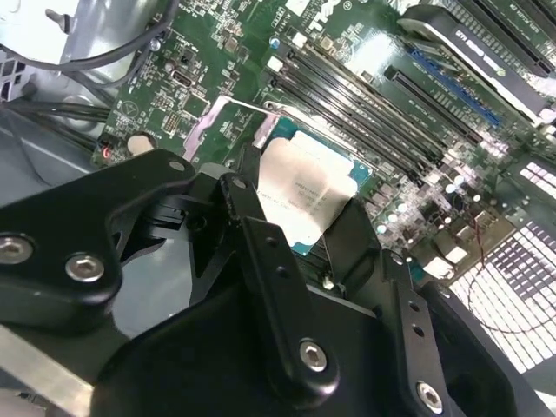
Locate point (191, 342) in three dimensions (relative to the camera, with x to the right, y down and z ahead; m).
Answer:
(-0.015, 0.025, 0.062)

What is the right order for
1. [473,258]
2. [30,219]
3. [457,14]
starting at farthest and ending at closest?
[473,258], [457,14], [30,219]

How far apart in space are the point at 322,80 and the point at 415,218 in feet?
0.498

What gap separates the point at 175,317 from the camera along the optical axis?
0.217 ft

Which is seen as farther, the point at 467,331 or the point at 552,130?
the point at 552,130

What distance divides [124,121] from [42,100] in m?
0.072

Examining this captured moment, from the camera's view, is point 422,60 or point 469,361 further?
point 422,60

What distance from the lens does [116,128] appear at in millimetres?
263

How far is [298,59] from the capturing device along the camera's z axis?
0.235m

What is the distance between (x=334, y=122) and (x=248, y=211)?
181mm

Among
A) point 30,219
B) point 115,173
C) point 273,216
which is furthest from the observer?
point 273,216

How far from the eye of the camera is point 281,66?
22.9 cm

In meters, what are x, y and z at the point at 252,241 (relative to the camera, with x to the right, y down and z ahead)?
(-0.006, 0.008, 0.084)

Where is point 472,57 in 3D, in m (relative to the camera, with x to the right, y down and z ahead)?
(0.100, -0.076, 0.174)

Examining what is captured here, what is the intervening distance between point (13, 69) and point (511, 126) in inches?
14.41

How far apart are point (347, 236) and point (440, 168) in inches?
6.31

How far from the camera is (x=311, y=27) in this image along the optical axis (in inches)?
9.01

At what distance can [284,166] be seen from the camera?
0.142m

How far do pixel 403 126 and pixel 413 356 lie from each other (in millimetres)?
221

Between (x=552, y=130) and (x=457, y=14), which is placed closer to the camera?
(x=552, y=130)

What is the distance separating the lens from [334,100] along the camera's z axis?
0.827 feet

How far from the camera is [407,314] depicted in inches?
3.48

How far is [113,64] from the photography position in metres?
0.252
